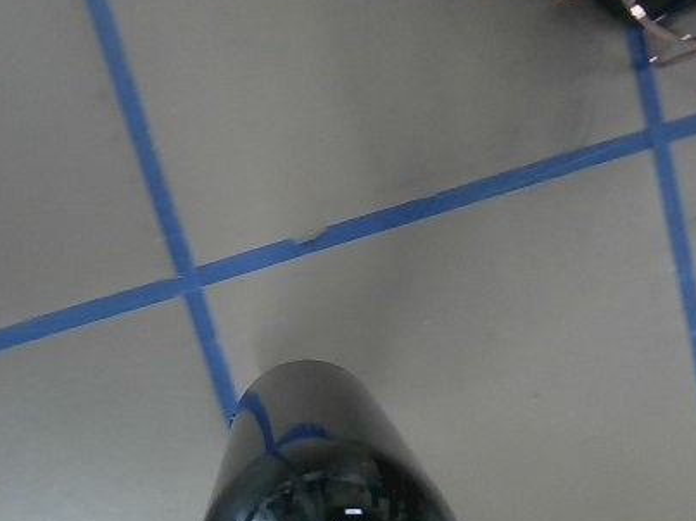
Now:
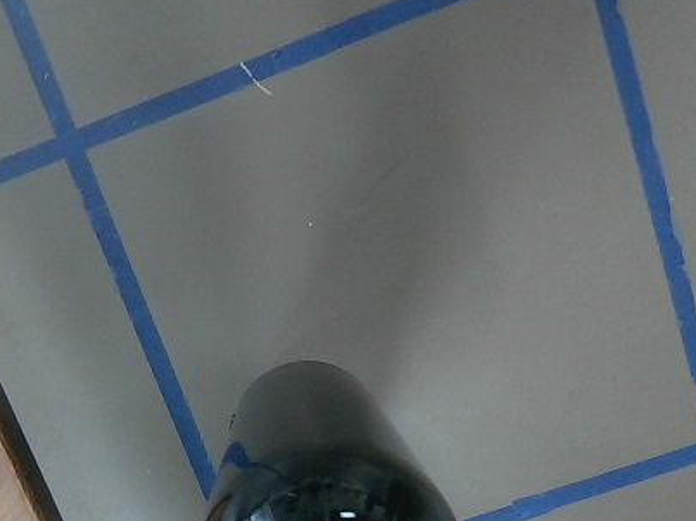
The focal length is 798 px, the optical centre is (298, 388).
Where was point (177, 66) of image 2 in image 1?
out of view
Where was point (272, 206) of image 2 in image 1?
out of view
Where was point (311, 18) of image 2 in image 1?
out of view
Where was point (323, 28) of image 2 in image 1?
out of view
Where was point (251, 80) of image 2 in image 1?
out of view
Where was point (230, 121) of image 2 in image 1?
out of view
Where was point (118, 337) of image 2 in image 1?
out of view
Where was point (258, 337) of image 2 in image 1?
out of view
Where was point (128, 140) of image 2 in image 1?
out of view
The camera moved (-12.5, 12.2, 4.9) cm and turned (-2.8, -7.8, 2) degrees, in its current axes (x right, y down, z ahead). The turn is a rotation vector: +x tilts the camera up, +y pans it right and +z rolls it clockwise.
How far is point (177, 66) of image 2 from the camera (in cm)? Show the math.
Same point in image 1: out of view, so can't triangulate
Estimated depth ≈ 35.1 cm
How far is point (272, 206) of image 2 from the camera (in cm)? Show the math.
Same point in image 1: out of view, so can't triangulate
Estimated depth ≈ 36.4 cm
